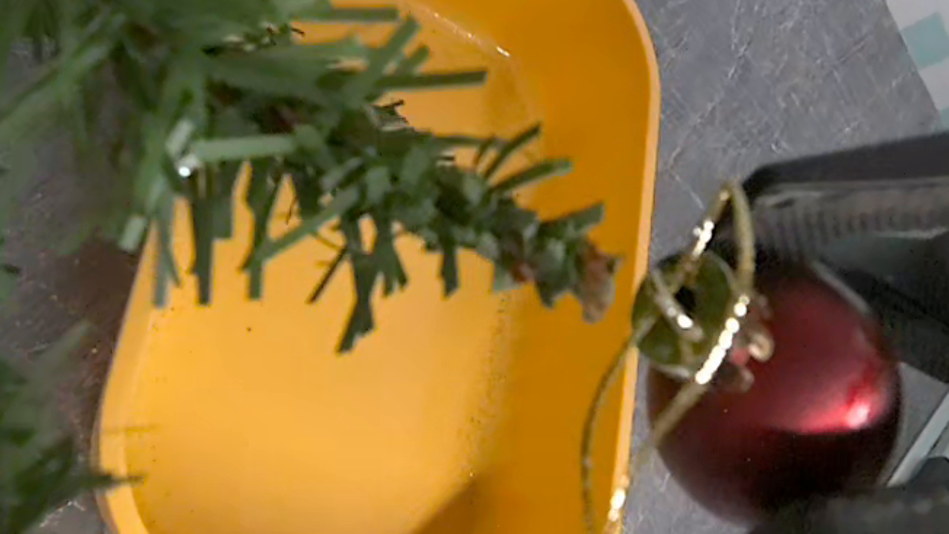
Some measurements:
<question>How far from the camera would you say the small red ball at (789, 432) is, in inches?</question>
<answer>I'd say 3.9in.</answer>
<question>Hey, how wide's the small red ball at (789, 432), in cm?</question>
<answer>About 1.9cm.</answer>
